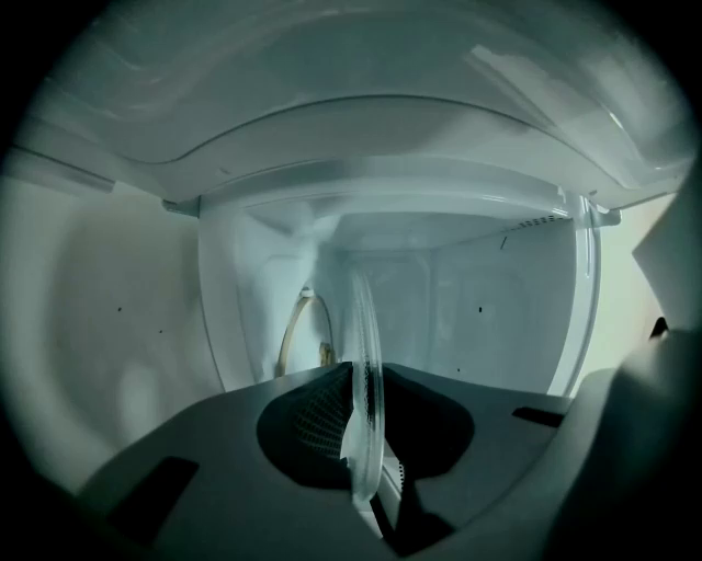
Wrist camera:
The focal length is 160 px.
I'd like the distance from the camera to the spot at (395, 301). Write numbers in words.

thirty-one centimetres

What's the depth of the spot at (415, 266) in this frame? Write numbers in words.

thirty centimetres

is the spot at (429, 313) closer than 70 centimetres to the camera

yes

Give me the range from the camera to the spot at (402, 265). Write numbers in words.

thirty-one centimetres

